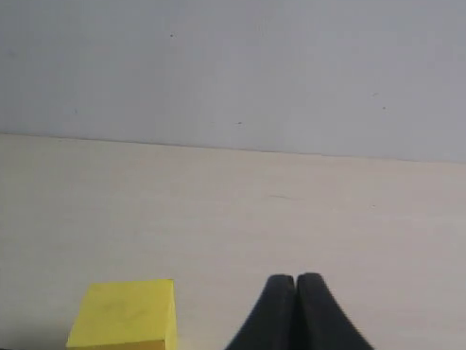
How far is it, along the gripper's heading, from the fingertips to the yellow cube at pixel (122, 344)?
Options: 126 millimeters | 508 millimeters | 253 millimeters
126 millimeters
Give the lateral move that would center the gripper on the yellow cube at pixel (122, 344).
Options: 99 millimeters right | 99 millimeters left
99 millimeters left
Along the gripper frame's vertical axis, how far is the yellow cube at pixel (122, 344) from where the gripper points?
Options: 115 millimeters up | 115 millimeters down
115 millimeters down
